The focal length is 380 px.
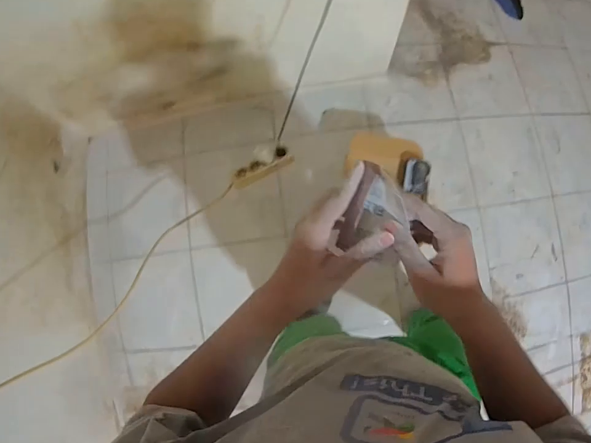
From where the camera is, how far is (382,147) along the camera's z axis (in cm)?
115.4

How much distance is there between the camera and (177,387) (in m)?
0.403

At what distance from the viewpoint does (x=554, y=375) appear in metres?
1.275

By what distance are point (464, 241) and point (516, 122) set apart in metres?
1.386

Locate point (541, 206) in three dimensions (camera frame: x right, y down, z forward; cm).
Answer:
(105.9, -7.0, 139.0)

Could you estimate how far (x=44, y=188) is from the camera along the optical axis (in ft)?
4.107

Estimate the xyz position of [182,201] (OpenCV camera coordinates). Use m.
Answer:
(-0.454, -0.082, 1.474)

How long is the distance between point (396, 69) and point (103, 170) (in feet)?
4.445

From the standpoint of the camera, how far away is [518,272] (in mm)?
1340

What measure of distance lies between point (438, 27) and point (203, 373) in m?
1.712

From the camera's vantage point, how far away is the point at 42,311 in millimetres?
1066

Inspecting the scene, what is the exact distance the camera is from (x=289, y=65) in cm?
128.7

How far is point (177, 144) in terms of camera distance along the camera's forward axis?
1478 millimetres

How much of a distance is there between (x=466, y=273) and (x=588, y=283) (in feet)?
4.944

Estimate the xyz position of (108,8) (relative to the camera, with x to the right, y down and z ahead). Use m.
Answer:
(-0.579, -0.631, 0.906)

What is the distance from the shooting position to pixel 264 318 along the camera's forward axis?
393 mm

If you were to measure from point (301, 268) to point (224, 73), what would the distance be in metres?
1.125

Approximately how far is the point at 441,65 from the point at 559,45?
0.733 m
